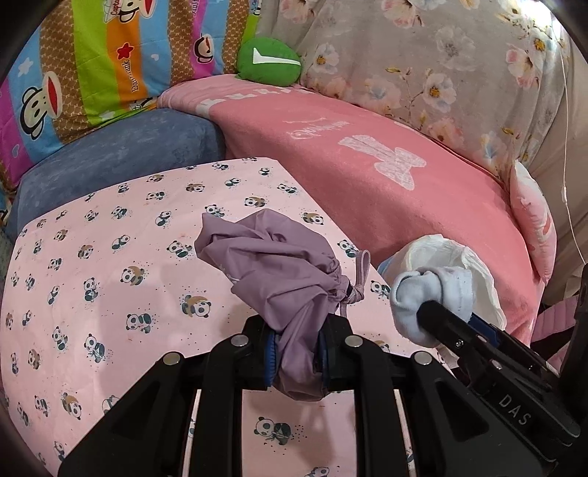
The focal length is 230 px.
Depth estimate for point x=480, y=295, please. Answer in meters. ~0.342 meters
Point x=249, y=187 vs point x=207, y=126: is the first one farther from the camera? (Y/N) N
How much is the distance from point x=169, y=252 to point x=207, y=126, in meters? ~0.529 meters
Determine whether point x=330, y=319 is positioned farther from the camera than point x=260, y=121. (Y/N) N
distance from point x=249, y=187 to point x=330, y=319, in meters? ~0.344 meters
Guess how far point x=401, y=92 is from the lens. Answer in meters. ~0.772 meters
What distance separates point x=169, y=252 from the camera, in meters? ~0.266 meters
